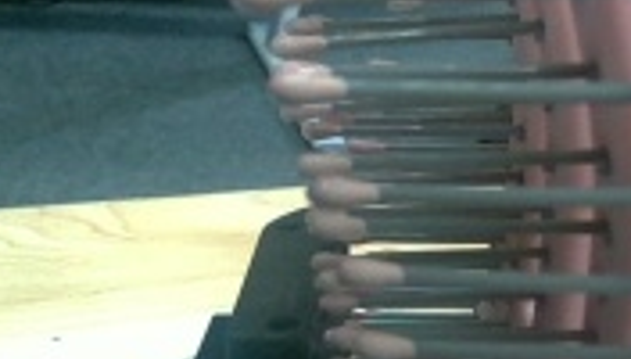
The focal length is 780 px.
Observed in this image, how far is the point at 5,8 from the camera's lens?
5.653 feet

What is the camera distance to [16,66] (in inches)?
61.62

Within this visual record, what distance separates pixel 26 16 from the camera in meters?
1.72

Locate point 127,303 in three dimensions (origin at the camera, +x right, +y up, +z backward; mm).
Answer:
(-74, -49, -311)

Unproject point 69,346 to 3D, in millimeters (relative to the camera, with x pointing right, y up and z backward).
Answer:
(-86, -59, -276)

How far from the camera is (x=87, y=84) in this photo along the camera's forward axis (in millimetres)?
1570

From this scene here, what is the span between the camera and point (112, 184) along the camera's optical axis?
1345mm

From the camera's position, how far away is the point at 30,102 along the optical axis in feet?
4.85

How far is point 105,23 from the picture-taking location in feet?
5.82

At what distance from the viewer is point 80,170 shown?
4.451ft

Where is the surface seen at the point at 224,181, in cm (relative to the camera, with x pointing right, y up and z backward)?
(-16.1, -0.6, -142.0)

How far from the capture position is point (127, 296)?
31.5 centimetres
